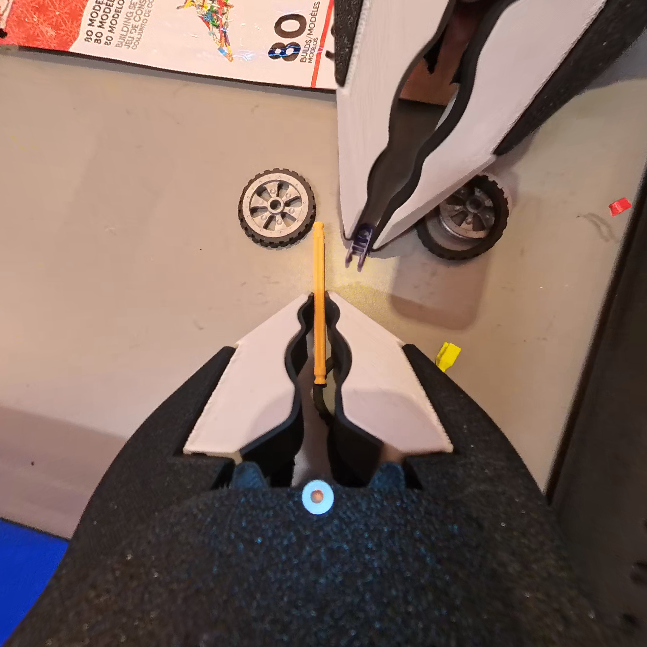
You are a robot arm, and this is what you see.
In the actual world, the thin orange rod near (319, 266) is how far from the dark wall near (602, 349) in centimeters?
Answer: It's about 14.7 cm.
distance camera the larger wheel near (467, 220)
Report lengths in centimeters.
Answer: 14.8 cm.
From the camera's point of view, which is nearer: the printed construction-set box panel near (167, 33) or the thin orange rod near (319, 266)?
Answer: The thin orange rod is nearer the lens.
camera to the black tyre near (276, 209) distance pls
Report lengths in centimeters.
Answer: Close to 16.0 cm.
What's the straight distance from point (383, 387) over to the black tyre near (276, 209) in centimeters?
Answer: 12.7 cm
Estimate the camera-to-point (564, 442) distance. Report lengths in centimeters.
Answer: 13.9 cm.
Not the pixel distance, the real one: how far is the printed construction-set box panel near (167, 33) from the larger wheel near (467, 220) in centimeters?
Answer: They're about 22.3 cm apart.
